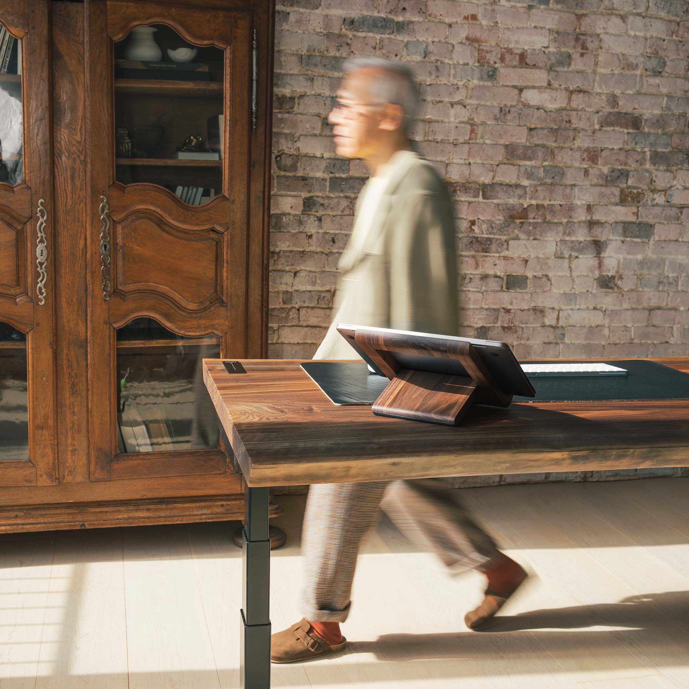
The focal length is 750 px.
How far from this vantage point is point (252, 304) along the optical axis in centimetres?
265

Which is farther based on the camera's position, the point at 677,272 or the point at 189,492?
the point at 677,272

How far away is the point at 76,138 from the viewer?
243 cm

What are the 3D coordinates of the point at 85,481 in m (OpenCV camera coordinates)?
(-0.89, 0.47, 2.59)

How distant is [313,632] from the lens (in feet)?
6.78

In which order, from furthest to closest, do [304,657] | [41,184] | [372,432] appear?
[41,184] → [304,657] → [372,432]

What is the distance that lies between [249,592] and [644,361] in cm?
138

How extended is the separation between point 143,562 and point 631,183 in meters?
2.60

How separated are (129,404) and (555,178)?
6.72 ft

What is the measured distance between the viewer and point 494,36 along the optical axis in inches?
124

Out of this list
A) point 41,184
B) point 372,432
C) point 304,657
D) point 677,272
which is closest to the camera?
point 372,432

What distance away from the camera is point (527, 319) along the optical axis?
3.41 meters

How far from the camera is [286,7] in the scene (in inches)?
115

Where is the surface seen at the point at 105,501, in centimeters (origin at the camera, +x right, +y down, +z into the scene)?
(-84, 55, 263)

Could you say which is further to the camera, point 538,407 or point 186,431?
point 186,431

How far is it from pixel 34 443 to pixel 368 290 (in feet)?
4.40

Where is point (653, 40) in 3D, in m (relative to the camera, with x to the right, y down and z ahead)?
(1.36, -1.33, 3.30)

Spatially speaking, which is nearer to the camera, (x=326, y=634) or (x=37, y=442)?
(x=326, y=634)

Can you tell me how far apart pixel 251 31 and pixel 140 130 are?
494mm

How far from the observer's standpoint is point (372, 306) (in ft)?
6.45

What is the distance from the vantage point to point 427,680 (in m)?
1.97

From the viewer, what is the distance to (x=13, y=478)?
2531 millimetres

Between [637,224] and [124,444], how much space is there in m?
2.43
